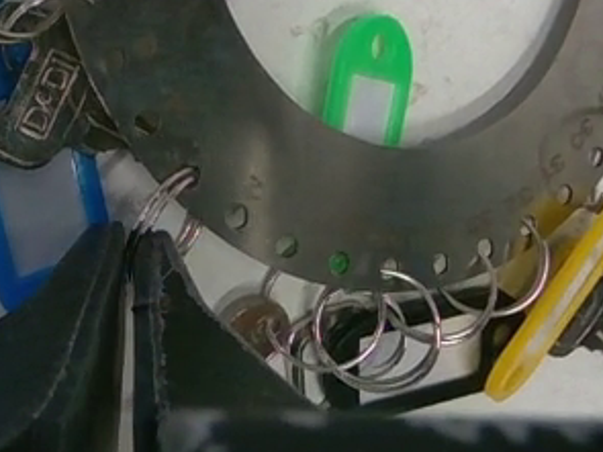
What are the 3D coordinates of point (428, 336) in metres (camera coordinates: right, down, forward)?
(0.024, 0.022, 0.186)

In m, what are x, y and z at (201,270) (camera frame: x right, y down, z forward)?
(-0.019, 0.008, 0.163)

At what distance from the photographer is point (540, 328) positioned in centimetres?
19.1

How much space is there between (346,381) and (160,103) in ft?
0.23

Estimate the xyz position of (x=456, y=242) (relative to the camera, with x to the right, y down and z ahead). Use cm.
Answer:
(3.0, 0.3, 18.1)

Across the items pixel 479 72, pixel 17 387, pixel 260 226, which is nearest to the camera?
pixel 17 387

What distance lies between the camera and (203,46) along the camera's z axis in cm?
14.9

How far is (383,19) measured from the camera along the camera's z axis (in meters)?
0.17

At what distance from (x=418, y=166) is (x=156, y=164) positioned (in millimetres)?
54

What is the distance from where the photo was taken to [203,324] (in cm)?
10.0

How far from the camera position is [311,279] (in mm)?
168

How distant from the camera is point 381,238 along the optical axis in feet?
0.57

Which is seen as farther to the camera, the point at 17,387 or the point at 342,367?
the point at 342,367

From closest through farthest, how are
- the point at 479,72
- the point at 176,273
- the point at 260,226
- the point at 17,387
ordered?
the point at 17,387, the point at 176,273, the point at 260,226, the point at 479,72

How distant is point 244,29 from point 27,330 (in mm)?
81

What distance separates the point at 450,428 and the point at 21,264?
0.12m

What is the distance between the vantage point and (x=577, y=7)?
18.9 centimetres

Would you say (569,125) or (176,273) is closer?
(176,273)

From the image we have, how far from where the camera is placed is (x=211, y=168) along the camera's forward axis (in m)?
0.15

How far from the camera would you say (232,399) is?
0.262ft

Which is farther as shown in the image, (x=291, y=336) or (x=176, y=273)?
(x=291, y=336)

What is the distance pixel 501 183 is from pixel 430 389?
1.76 inches

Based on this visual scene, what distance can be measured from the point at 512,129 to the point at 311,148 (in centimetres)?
4.6
